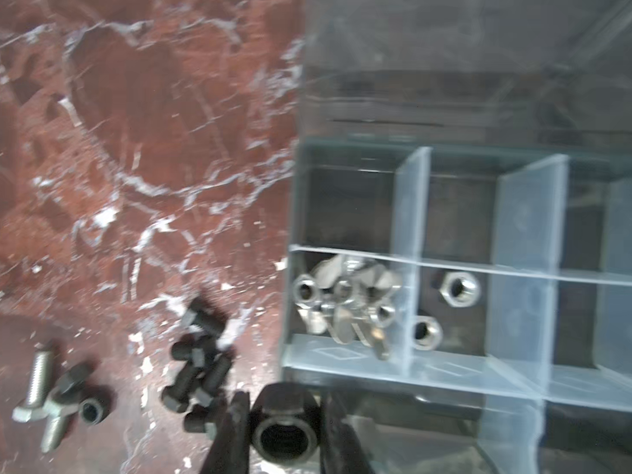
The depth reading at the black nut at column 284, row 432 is 9.0cm.
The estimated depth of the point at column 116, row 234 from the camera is 23.0cm.
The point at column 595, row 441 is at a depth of 23.5cm.
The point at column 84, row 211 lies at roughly 22.9cm from the camera.
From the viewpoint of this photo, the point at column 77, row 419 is 23.2cm away.
